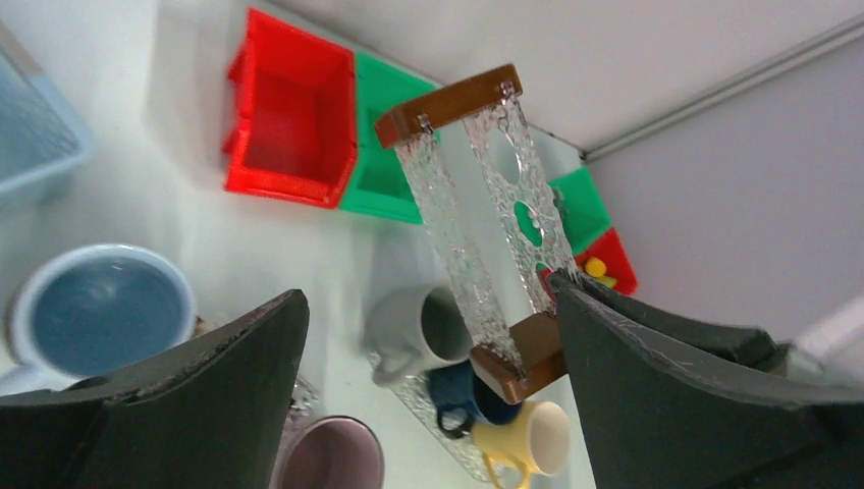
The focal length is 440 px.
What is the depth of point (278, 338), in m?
0.122
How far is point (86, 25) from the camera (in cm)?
41.0
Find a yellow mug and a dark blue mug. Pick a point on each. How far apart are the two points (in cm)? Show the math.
Yellow mug: pixel (526, 445), depth ≈ 48.4 cm
Dark blue mug: pixel (460, 392), depth ≈ 49.2 cm
Gap in the image plane ≈ 9.3 cm
Depth gap = 49.2 - 48.4 = 0.8 cm
Total distance = sqrt(gap in the image plane^2 + depth gap^2) = sqrt(9.3^2 + 0.8^2) = 9.3 cm
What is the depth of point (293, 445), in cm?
32.4
